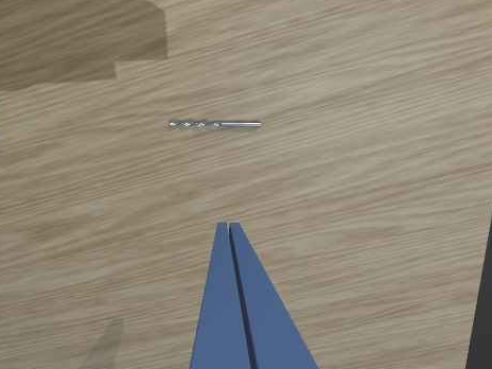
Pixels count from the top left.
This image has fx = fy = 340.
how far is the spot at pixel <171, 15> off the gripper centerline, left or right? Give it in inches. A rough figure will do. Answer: Should be 1 inch to the left.
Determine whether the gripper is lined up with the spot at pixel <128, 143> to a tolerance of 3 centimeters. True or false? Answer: False
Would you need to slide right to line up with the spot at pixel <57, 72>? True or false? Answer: False
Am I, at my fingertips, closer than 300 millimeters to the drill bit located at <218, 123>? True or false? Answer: True
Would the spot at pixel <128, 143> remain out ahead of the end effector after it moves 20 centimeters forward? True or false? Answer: False
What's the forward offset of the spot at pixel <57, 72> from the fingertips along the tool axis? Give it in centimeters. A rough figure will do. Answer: About 11 centimeters along the axis.
